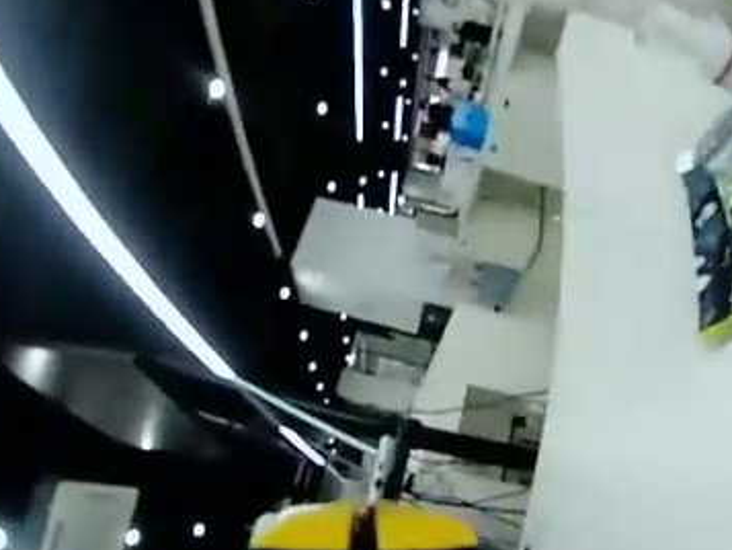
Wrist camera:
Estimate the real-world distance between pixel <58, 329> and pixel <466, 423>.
2.41 metres
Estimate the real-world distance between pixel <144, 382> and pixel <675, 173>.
0.68 metres
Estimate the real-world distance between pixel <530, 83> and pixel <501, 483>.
2.15 metres
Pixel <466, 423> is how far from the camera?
1.86 metres
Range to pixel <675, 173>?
0.28 metres
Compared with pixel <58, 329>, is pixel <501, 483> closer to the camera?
yes
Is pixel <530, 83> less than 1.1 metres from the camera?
no
